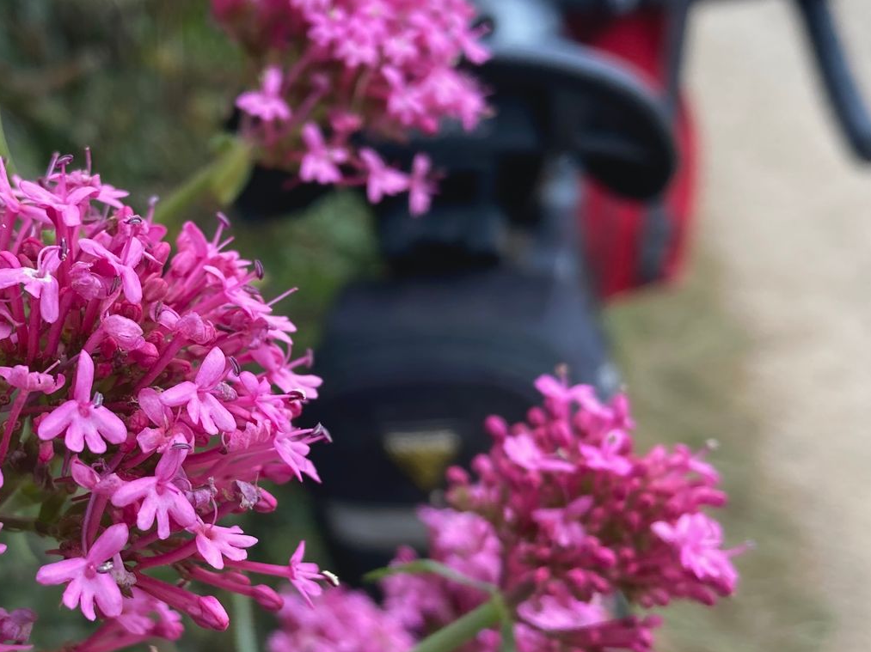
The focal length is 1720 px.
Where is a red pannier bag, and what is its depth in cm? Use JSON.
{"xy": [619, 219], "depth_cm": 97.9}
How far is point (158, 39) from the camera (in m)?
1.081
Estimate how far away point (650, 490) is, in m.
0.472
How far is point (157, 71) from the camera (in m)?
1.079
